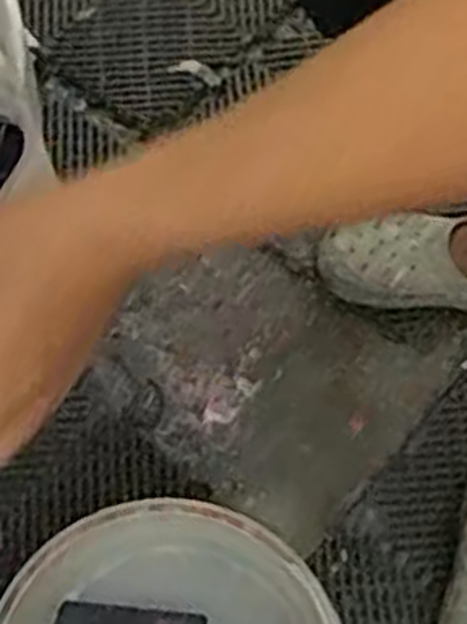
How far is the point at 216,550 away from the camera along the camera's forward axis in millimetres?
1020

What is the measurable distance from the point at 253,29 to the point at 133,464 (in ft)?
2.04

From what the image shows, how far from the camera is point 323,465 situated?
122.1 cm

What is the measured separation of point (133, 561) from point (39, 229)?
66.9 centimetres

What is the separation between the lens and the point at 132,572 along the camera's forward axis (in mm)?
1012

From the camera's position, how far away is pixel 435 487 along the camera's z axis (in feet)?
3.93

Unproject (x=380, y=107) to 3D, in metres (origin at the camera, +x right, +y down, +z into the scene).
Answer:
(0.049, -0.068, 0.351)

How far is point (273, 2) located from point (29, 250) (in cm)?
111.6

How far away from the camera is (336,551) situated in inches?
46.17

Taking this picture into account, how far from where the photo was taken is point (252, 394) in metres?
1.25

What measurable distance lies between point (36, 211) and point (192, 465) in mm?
839

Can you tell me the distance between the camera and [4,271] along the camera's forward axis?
0.41 m

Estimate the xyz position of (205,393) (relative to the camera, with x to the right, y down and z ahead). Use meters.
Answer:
(-0.035, 0.099, 1.246)

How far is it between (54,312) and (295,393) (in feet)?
2.80

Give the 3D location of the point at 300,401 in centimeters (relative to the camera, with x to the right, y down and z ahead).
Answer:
(8.2, 10.9, 124.8)

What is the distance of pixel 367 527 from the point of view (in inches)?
46.51

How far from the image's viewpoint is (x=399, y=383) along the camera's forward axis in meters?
1.25
